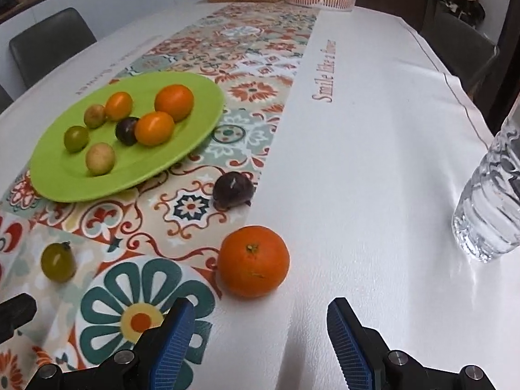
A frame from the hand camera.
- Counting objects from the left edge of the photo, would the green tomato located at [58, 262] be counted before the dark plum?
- Yes.
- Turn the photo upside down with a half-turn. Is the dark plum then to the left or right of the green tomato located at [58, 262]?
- Left.
